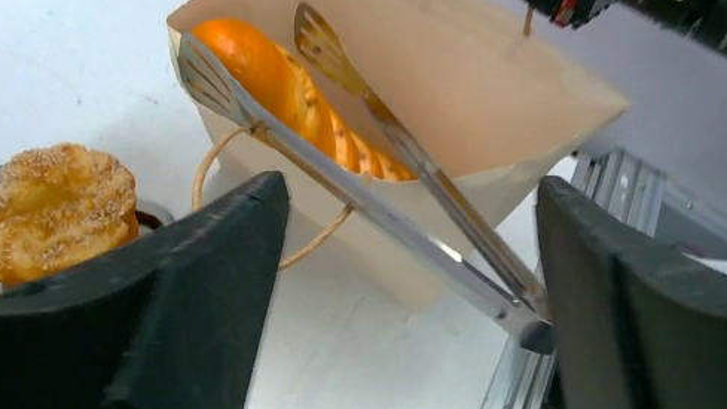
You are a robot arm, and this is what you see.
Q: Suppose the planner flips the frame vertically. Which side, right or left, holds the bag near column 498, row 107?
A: right
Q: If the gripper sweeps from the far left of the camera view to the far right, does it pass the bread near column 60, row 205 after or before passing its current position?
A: before
